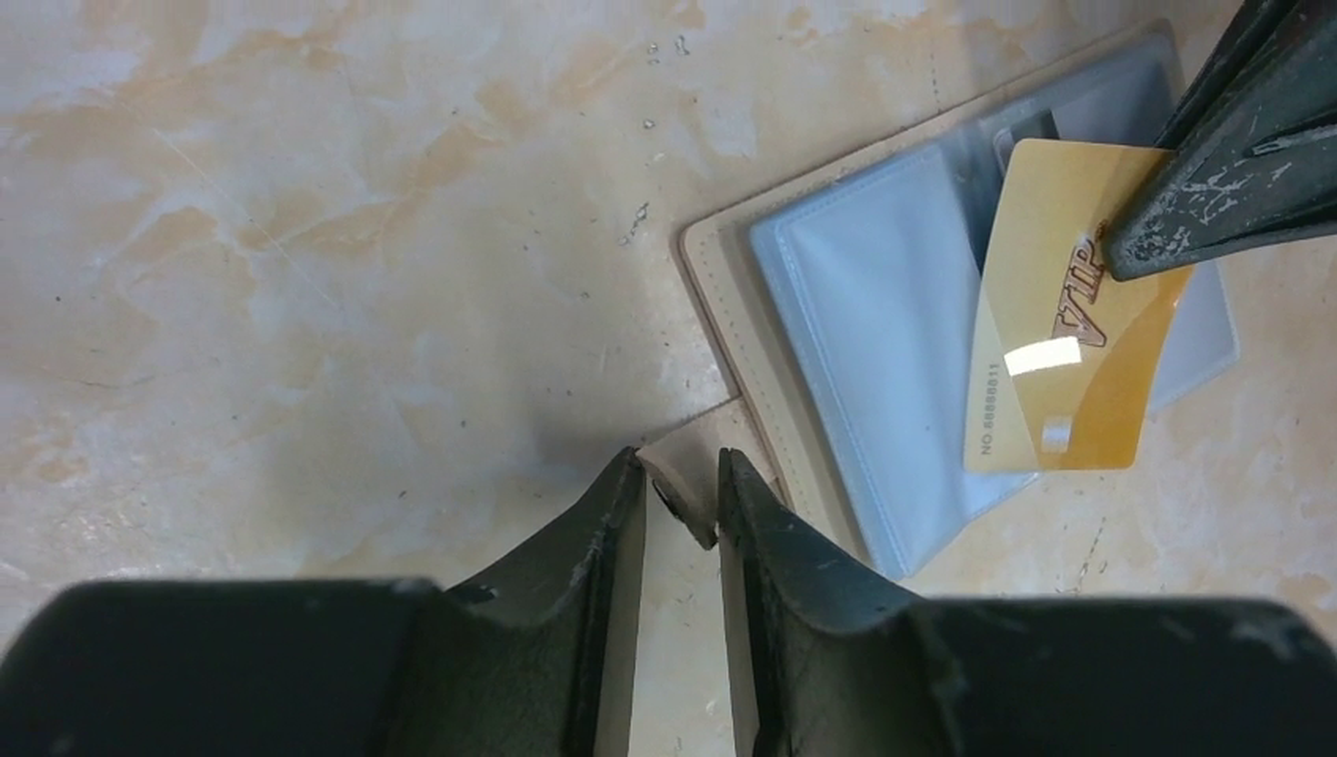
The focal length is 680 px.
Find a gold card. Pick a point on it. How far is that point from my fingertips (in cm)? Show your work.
Where the fingertips would meet: at (679, 467), depth ≈ 14.9 cm
Gold card: at (1069, 324), depth ≈ 17.4 cm
Ahead = object depth - fingertip depth = 17.4 - 14.9 = 2.5 cm
Right of the fingertips ≈ 10.0 cm
Down from the fingertips ≈ -3.3 cm
Straight-line distance = √(ahead² + right² + down²) = √(2.5² + 10.0² + (-3.3)²) = 10.8 cm
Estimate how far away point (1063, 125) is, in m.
0.173
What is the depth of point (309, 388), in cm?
13.1
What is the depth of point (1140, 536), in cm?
21.3
